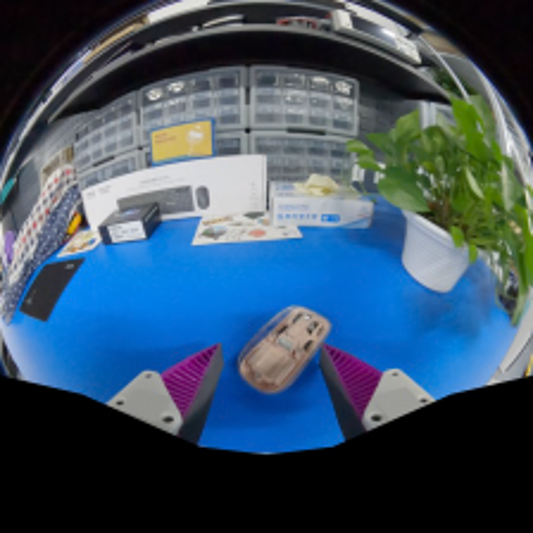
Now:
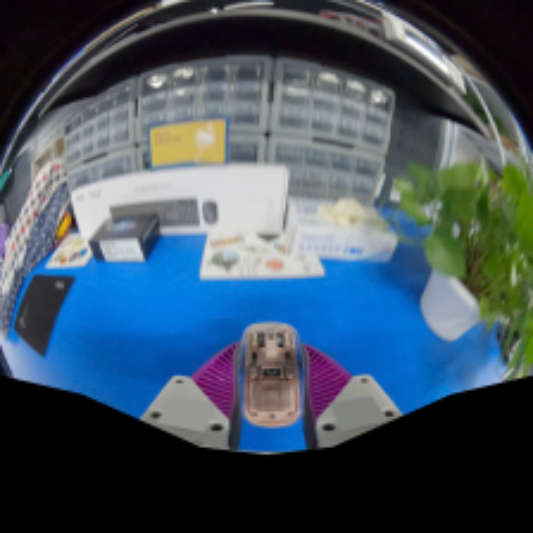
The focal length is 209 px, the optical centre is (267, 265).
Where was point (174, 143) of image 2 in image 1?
[171, 142]
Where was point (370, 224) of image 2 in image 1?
[343, 194]
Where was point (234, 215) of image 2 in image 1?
[223, 198]
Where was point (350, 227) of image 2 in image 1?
[324, 196]
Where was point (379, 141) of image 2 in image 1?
[348, 125]
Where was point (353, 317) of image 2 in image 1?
[327, 267]
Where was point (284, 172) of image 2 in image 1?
[262, 157]
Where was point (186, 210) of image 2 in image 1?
[182, 196]
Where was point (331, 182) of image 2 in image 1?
[308, 165]
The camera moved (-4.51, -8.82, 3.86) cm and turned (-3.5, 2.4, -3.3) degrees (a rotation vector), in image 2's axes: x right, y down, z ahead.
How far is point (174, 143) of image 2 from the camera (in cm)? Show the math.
In image 1: (171, 142)
Lens distortion: too large to triangulate
Estimated depth ~ 29.7 cm
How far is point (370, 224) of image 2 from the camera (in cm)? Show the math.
In image 1: (343, 194)
Lens distortion: too large to triangulate
Estimated depth ~ 37.4 cm
